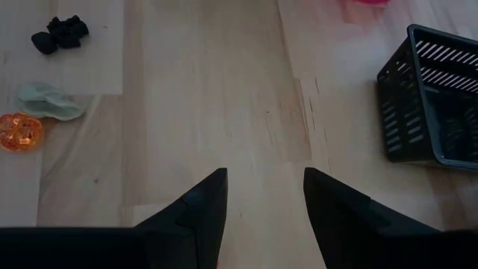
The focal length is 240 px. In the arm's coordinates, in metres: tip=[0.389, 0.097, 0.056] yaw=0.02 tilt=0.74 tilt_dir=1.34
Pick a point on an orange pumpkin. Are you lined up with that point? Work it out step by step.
Orange pumpkin: pixel (20, 127)
Where the gripper would land if lowered straight down: (235, 193)
Gap right in the picture: about -0.134 m
Gap up in the picture: about 0.034 m
Picture right, in the arm's axes = (cos(yaw), sin(yaw)) = (cos(0.02), sin(0.02)) = (1.000, 0.020)
Picture up, in the arm's axes = (-sin(yaw), cos(yaw)) = (-0.020, 1.000)
Move = gap right * picture right + gap up * picture up = -0.134 * (1.000, 0.020) + 0.034 * (-0.020, 1.000) = (-0.135, 0.031) m
Goal = tip + move = (0.389, 0.097) + (-0.135, 0.031) = (0.254, 0.128) m
Length of the move = sqrt((-0.135)^2 + 0.031^2) = 0.139 m
Lined up (within 0.02 m)? 0.139 >= 0.02, so no
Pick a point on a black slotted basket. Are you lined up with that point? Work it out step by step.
Black slotted basket: pixel (417, 98)
Where the gripper would land if lowered straight down: (235, 193)
Gap right in the picture: about 0.124 m
Gap up in the picture: about 0.067 m
Picture right, in the arm's axes = (cos(yaw), sin(yaw)) = (cos(0.02), sin(0.02)) = (1.000, 0.020)
Picture up, in the arm's axes = (-sin(yaw), cos(yaw)) = (-0.020, 1.000)
Move = gap right * picture right + gap up * picture up = 0.124 * (1.000, 0.020) + 0.067 * (-0.020, 1.000) = (0.123, 0.069) m
Goal = tip + move = (0.389, 0.097) + (0.123, 0.069) = (0.512, 0.166) m
Length of the move = sqrt(0.123^2 + 0.069^2) = 0.141 m
Lined up (within 0.02 m)? 0.141 >= 0.02, so no
